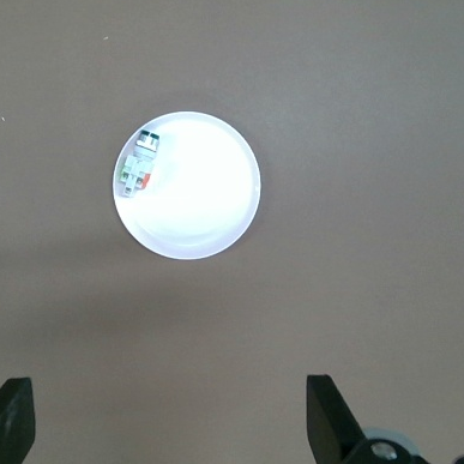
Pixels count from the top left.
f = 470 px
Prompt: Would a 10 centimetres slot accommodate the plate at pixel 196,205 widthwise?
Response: No

